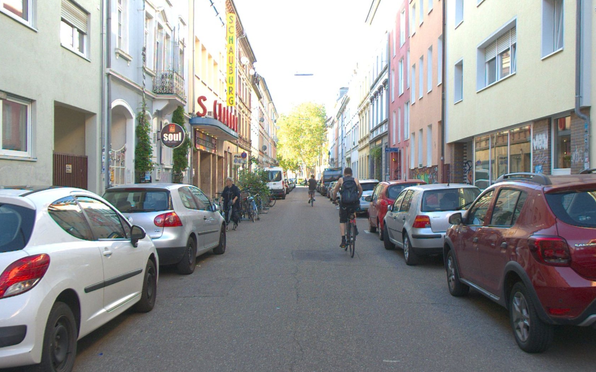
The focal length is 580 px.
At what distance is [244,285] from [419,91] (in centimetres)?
2198

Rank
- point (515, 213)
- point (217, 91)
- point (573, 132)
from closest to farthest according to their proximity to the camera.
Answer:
point (515, 213) < point (573, 132) < point (217, 91)

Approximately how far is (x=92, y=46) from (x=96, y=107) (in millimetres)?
1641

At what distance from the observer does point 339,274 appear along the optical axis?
944 cm

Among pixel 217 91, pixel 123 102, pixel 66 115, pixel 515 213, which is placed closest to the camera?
pixel 515 213

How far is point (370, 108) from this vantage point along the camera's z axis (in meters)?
50.8

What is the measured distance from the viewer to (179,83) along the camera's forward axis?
76.8ft

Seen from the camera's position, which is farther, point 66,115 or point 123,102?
point 123,102

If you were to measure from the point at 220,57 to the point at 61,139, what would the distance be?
78.2 ft

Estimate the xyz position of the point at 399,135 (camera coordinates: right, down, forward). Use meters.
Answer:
(6.33, -3.01, 35.64)

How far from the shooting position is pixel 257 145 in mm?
74570

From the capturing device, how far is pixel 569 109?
1241 centimetres

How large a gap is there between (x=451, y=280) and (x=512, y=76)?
374 inches

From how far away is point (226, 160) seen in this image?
45.3 metres

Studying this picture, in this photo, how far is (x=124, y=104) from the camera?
19.1 meters

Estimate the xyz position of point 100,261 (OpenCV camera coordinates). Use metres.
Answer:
(-1.77, 0.64, 5.20)

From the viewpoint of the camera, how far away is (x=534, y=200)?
213 inches

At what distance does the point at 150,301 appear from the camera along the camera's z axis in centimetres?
691

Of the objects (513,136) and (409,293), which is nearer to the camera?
(409,293)

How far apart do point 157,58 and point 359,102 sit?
39.6 metres

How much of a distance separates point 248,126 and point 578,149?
51.2 metres

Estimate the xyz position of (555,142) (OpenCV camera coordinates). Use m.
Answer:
(6.23, -1.00, 13.75)

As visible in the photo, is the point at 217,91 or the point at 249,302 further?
the point at 217,91
